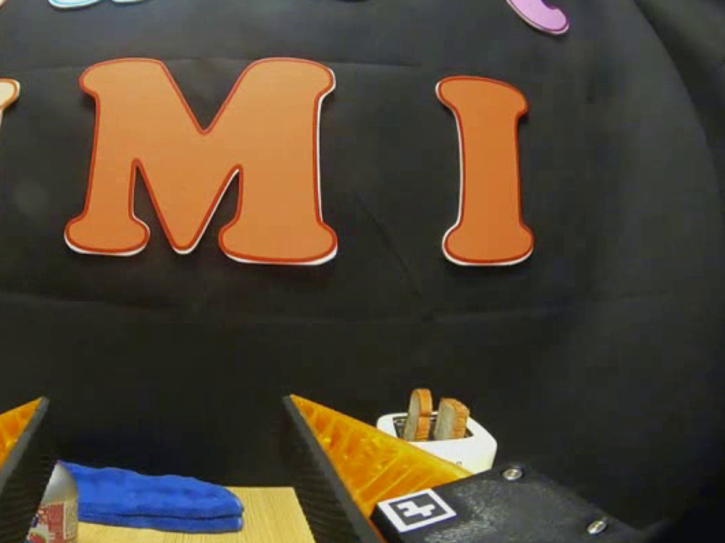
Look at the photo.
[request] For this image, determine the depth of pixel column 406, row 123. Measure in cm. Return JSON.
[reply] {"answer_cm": 53.4}
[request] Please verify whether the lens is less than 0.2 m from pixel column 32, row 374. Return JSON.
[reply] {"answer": false}
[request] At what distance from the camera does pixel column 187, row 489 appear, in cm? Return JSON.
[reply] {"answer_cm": 44.2}
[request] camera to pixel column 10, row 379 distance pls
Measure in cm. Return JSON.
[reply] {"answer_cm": 42.4}
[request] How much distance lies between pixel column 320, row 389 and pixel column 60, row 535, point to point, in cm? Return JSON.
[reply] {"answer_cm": 34.1}
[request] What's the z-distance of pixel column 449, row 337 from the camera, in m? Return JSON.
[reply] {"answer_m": 0.538}
